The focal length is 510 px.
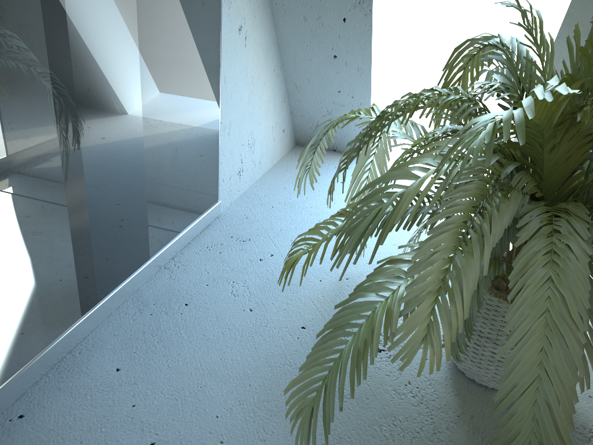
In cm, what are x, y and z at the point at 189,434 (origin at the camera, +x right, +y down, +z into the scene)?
(-22, 45, 108)

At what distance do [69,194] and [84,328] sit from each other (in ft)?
1.20

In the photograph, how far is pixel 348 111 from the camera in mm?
2517

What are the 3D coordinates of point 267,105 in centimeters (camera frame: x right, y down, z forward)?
(-13, -52, 229)

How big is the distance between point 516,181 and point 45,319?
3.43 ft

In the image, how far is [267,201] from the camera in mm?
2171

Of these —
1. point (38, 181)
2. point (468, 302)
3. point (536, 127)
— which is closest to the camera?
point (468, 302)

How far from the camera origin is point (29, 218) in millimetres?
1055

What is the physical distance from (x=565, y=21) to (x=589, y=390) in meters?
1.22

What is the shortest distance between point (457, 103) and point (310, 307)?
74 cm

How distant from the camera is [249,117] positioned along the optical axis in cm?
212

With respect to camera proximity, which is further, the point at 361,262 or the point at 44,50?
the point at 361,262

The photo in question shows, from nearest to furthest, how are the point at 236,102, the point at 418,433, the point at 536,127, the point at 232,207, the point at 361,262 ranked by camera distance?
the point at 536,127 < the point at 418,433 < the point at 361,262 < the point at 236,102 < the point at 232,207

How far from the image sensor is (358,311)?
0.89 m

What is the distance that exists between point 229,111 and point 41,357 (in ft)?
3.56

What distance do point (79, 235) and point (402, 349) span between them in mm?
807

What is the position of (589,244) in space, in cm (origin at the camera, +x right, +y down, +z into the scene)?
(51, 4, 90)

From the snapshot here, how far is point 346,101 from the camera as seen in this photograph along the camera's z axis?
96.6 inches

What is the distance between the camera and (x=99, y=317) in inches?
53.6

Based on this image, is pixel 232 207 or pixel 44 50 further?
pixel 232 207

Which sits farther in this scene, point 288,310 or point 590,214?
point 288,310

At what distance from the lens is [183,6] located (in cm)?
146

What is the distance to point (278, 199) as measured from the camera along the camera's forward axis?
2.20 meters
